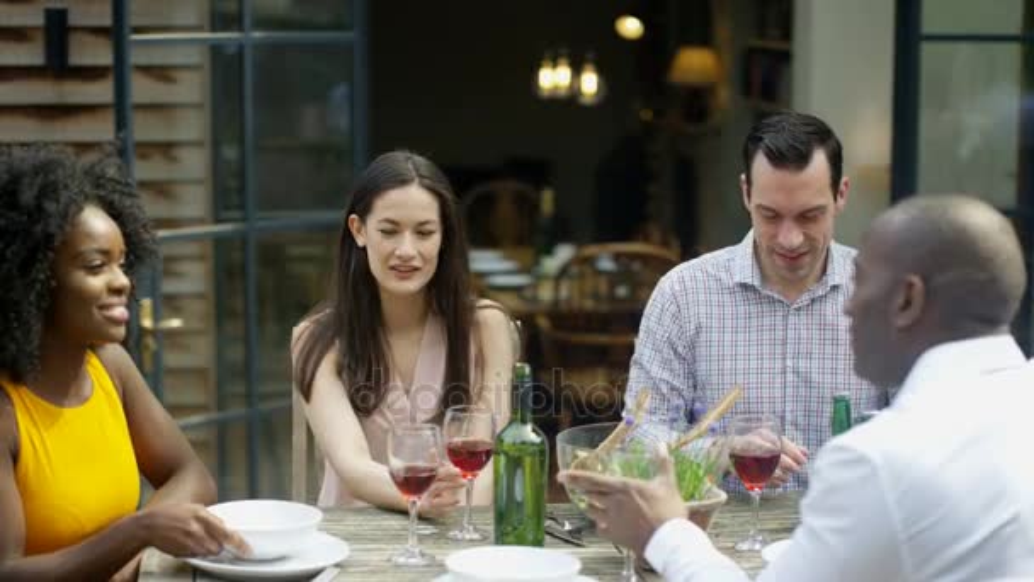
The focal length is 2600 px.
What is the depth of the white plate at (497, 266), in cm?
1068.7
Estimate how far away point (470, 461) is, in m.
3.847
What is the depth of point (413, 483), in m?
3.696
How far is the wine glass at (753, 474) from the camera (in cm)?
374.0
